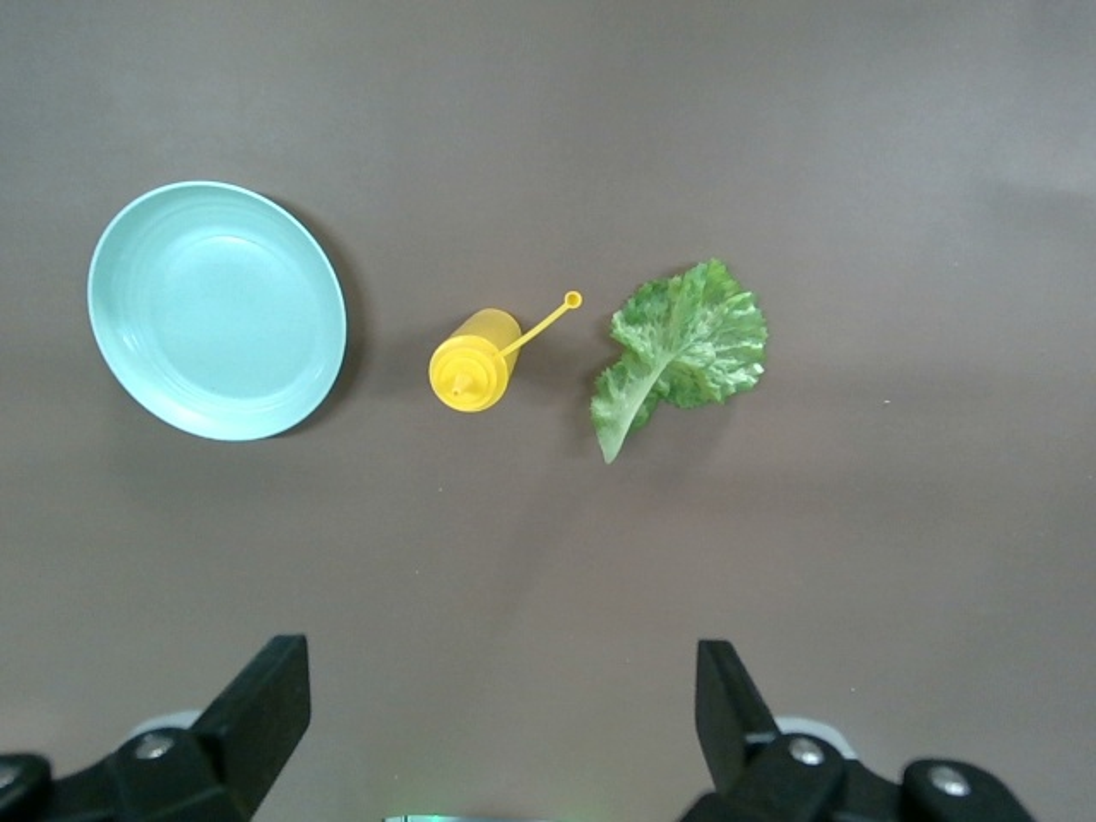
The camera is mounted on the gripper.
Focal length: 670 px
[request] Which side edge of the image, left or right, would the mint green plate @ <214, 298> reach if pushed sideways along the longest route out?
[reply] right
[request] To nest the yellow squeeze bottle @ <473, 360> onto the green lettuce leaf, which horizontal direction must the yellow squeeze bottle @ <473, 360> move as the camera sees it: right or left?
[reply] right
[request] Would a coin placed midway between the yellow squeeze bottle @ <473, 360> and the green lettuce leaf be on the left of the green lettuce leaf in the photo?
[reply] yes
